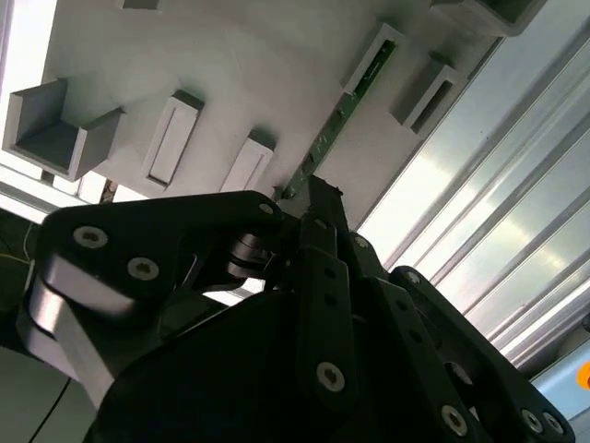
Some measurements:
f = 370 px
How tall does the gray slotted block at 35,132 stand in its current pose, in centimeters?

~3.6 cm

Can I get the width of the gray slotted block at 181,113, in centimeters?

~1.8 cm

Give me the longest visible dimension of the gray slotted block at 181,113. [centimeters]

~5.8 cm

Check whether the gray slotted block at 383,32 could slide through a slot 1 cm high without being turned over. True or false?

false

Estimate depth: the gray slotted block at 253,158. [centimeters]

~21.4 cm

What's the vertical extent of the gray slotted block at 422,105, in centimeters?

~2.8 cm

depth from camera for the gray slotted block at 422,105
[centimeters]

~18.5 cm

